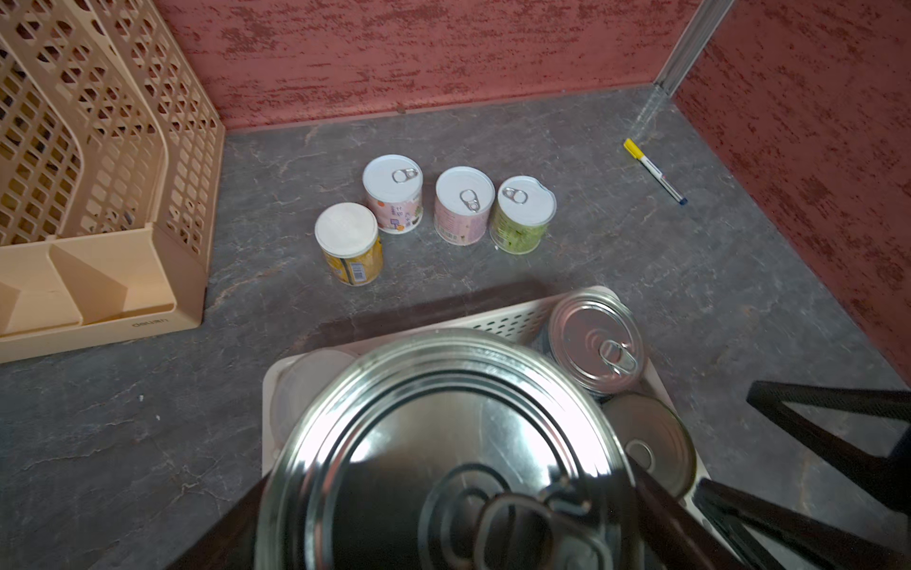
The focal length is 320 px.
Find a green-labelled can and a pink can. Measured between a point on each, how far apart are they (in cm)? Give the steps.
Green-labelled can: pixel (526, 203), depth ≈ 40.6 cm
Pink can: pixel (466, 193), depth ≈ 40.6 cm
Gap across the image ≈ 7.7 cm
Depth gap = 40.6 - 40.6 = 0.0 cm
Straight-line distance = √(gap across the image² + depth gap²) = √(7.7² + 0.0²) = 7.7 cm
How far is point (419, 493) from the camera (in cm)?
7.6
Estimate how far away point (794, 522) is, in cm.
12.9
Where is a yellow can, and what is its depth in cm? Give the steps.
Position in the image: (346, 230)
Opposite edges: (325, 256), (378, 231)
Span in pixels = √((378 - 325)² + (256 - 231)²) = 59 px
Real span ≈ 6.2 cm
Distance = focal length × real span / span in pixels = 320 × 6.2 / 59 = 33.6 cm
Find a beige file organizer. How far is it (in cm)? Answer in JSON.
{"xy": [112, 131], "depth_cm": 38.3}
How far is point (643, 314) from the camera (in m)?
0.42
